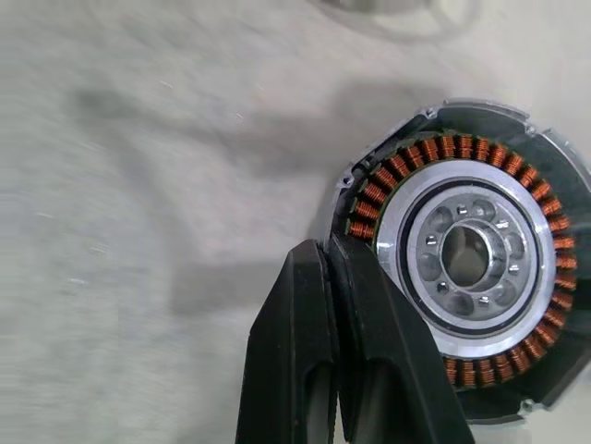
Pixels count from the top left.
**Distance of the motor housing seen at 462,251 from the lens? Roughly is fine. Say it as you would aloud.**
Twelve centimetres.

**Taking the spot at pixel 311,310 as the reference, how far behind it is the spot at pixel 112,82 in depth? Roughly is fine. Say it as you would aloud.**
Seven centimetres.

**Between the spot at pixel 24,100 and the motor housing seen at 462,251, how far is it? Roughly is fine. Say it as you would aloud.**
Fifteen centimetres.

**How much is the distance from the spot at pixel 49,58 to the spot at pixel 525,300? Roughly is fine. Say it as you would aloud.**
Eighteen centimetres.

